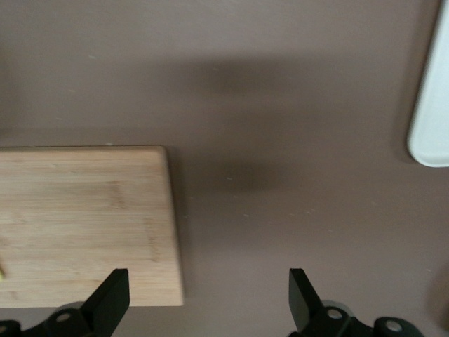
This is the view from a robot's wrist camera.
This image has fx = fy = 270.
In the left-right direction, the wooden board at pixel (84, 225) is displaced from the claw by 6.2 inches left.
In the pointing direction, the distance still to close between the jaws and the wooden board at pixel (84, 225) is 6.1 inches.
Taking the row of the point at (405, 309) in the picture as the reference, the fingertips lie above it.
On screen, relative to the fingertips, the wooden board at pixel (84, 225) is higher.
